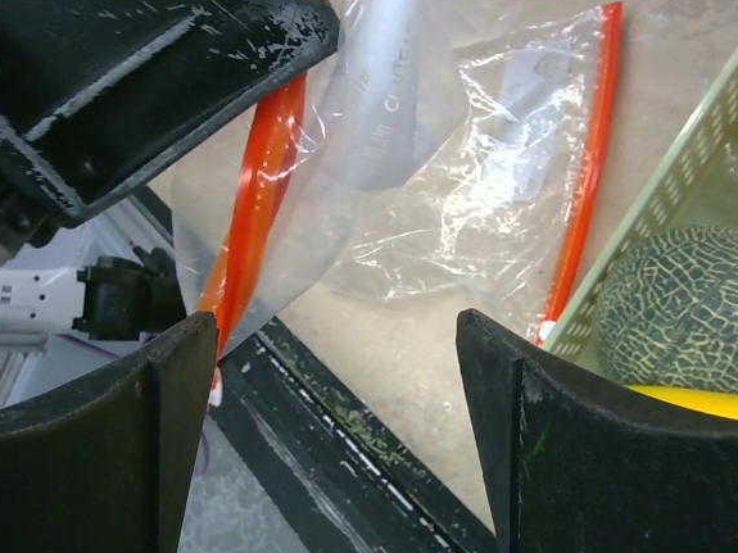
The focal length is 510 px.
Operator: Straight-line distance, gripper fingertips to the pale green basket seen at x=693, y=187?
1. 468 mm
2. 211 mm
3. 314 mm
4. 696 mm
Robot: 3. 314 mm
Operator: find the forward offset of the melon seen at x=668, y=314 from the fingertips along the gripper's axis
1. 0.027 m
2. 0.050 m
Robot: 2. 0.050 m
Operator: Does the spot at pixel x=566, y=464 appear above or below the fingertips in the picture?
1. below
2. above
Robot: 1. below
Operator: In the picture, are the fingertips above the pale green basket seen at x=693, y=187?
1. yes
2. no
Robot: 2. no
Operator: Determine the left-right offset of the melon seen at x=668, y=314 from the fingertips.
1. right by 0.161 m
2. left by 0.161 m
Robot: 1. right by 0.161 m
